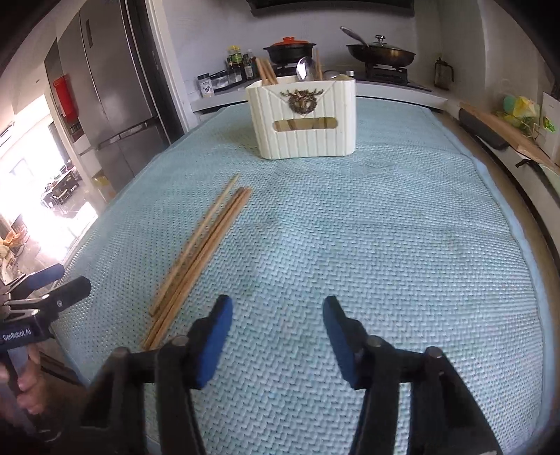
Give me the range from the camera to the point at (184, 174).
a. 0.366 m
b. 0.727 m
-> a
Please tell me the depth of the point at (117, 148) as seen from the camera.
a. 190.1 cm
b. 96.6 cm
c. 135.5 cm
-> b
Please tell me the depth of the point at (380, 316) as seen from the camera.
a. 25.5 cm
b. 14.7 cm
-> b
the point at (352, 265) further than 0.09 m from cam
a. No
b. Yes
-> b
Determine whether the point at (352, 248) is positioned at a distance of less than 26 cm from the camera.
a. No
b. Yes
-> b
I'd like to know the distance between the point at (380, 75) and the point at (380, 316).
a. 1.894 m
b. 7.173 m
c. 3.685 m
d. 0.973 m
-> d
